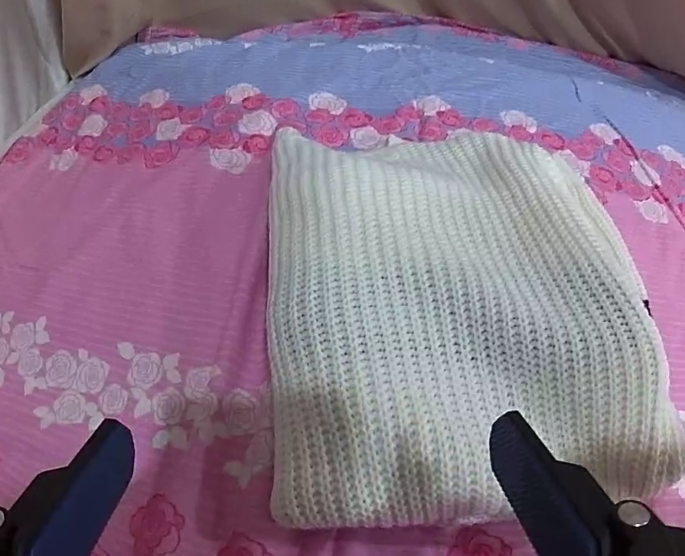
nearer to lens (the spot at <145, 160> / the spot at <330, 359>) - the spot at <330, 359>
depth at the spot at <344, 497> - 18.4 cm
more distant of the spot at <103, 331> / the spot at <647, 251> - the spot at <647, 251>
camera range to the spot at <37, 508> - 6.7 cm
